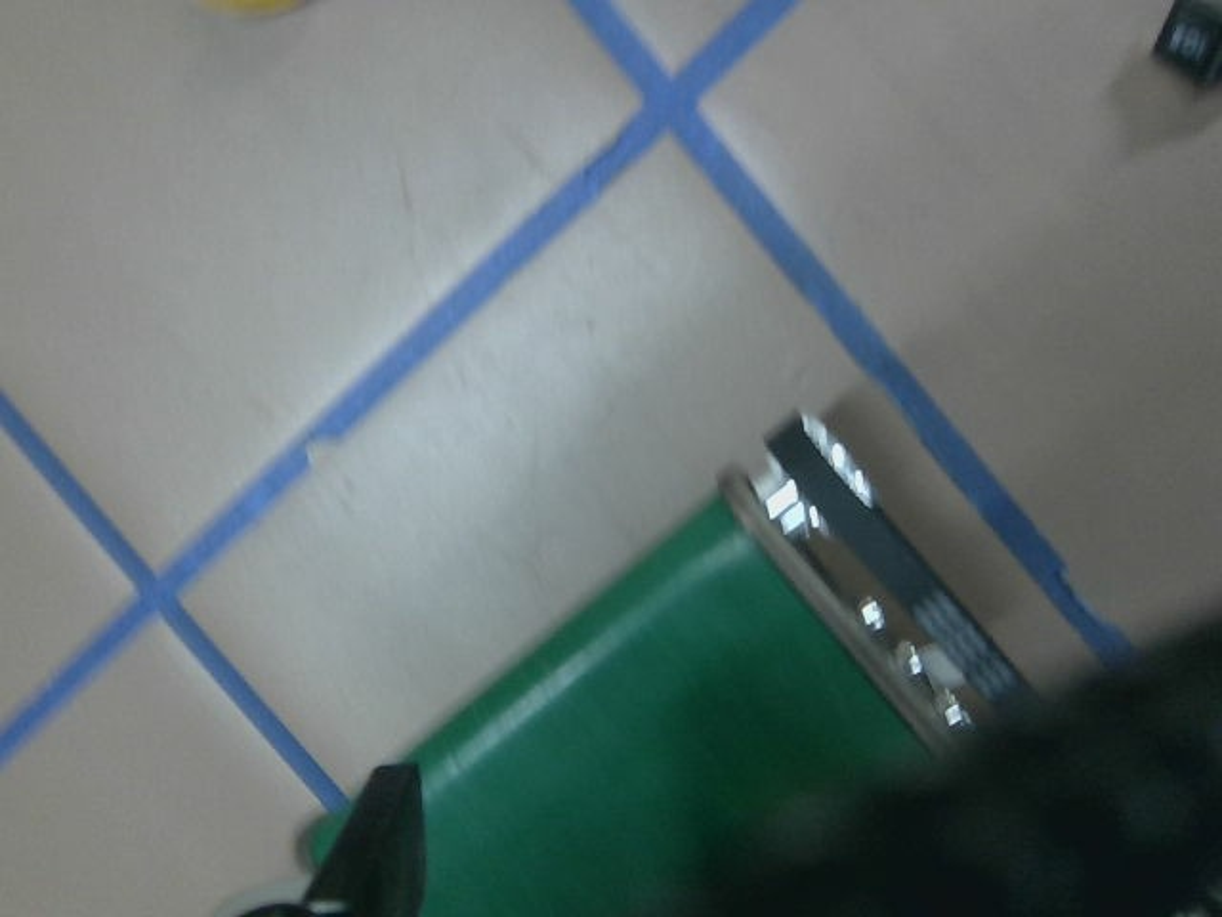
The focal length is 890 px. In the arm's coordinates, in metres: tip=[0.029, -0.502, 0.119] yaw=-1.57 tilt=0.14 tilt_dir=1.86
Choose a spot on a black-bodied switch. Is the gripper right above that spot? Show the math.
Black-bodied switch: at (1190, 39)
Spot straight below the gripper: (705, 625)
Error right in the image ≈ 0.127 m
Error up in the image ≈ 0.154 m
Image right, in the arm's axes = (cos(yaw), sin(yaw)) = (cos(-1.57), sin(-1.57)) = (0.001, -1.000)
Image up, in the arm's axes = (-sin(yaw), cos(yaw)) = (1.000, 0.001)
Move = error right · image right + error up · image up = 0.127 · (0.001, -1.000) + 0.154 · (1.000, 0.001) = (0.154, -0.127) m
Goal = tip + move = (0.029, -0.502) + (0.154, -0.127) = (0.183, -0.629) m
Length of the move = √(0.154² + (-0.127)²) = 0.200 m
Lined up (within 0.02 m)? 0.200 ≥ 0.02, so no
